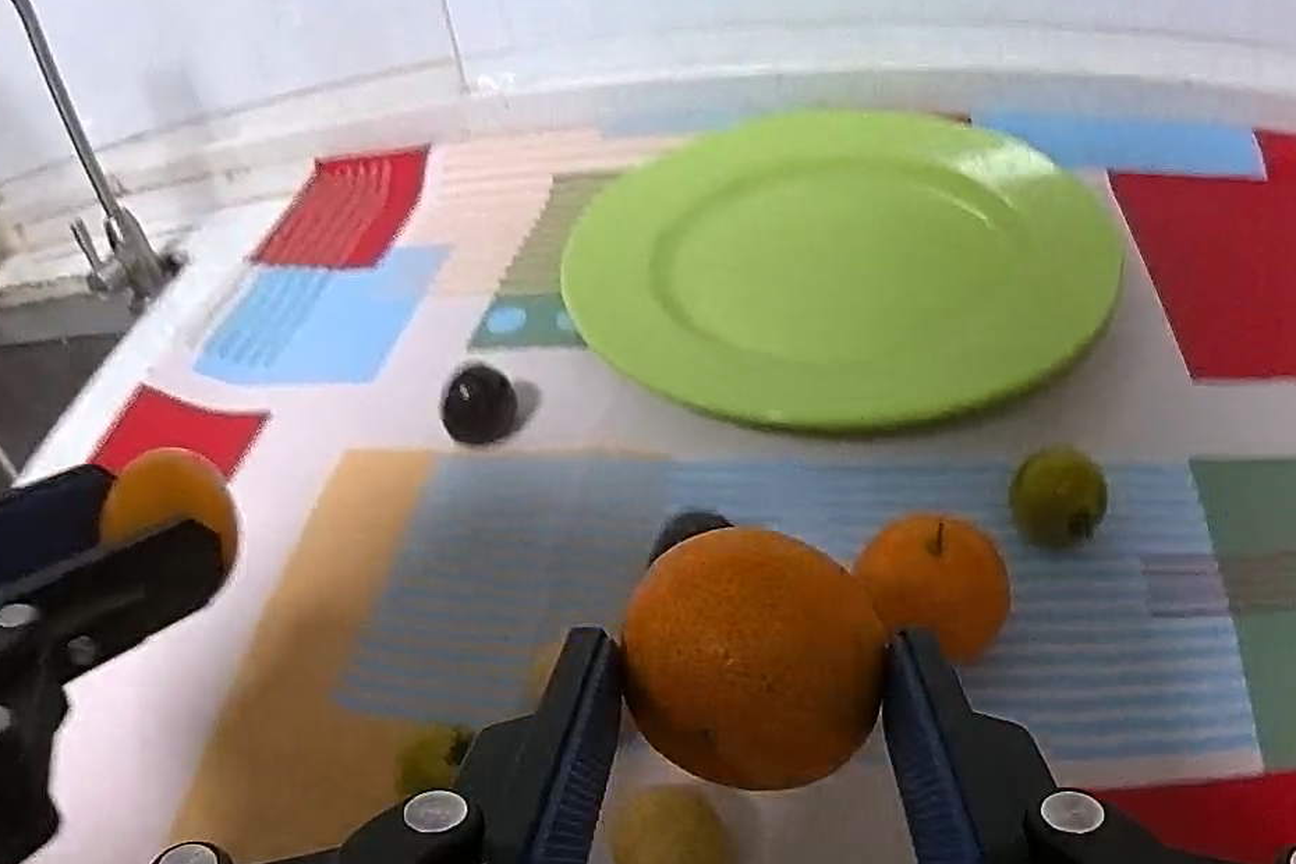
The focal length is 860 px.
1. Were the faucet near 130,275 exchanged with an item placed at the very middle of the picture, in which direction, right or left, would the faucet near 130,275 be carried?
right
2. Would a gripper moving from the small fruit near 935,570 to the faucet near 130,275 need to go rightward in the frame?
no
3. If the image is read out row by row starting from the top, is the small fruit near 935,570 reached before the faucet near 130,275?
no
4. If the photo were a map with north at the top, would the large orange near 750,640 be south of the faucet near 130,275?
yes
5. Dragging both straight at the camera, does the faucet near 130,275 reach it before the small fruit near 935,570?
no
